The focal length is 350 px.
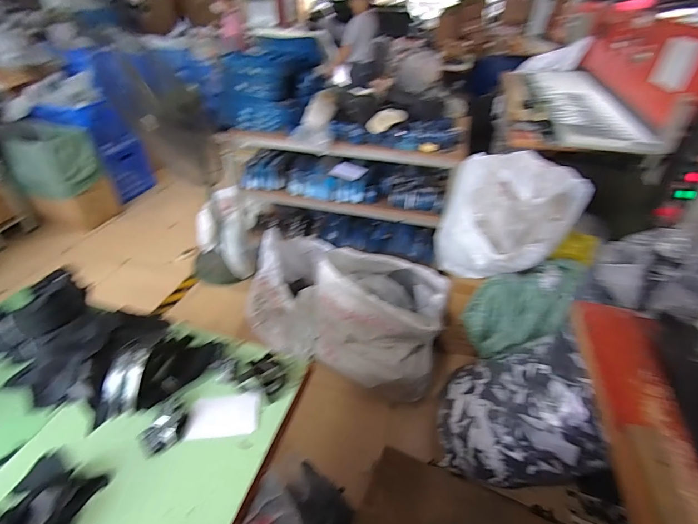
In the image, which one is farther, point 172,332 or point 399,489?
point 399,489

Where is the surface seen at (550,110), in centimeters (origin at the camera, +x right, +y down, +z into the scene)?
(99.2, -74.6, 174.2)

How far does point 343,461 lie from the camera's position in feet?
5.326

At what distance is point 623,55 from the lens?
1.816 m

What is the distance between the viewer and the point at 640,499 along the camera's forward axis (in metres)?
0.468

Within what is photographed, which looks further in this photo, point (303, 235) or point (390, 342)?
point (303, 235)

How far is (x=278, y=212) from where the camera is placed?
6.785 ft

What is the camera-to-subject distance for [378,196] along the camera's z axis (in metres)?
1.659

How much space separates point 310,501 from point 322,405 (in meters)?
0.483

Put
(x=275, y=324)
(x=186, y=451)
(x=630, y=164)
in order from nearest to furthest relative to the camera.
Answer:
1. (x=186, y=451)
2. (x=630, y=164)
3. (x=275, y=324)

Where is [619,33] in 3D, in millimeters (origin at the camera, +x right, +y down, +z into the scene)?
(1428, -1208, 1874)

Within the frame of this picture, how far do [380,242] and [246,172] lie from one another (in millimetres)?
769

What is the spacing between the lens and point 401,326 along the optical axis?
152.6 cm

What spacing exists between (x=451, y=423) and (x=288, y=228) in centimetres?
127.0

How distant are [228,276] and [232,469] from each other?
1627mm

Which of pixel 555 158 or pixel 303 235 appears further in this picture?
pixel 303 235

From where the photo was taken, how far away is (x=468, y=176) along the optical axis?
1272 millimetres

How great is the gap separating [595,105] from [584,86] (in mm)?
459

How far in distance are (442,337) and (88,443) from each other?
1531 mm

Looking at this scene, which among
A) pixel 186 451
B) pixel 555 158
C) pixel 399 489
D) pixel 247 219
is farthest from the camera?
pixel 247 219

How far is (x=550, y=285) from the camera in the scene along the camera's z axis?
1447mm

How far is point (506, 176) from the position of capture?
4.194 feet

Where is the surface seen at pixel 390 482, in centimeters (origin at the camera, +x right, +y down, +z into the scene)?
(14.5, 76.7, 123.4)
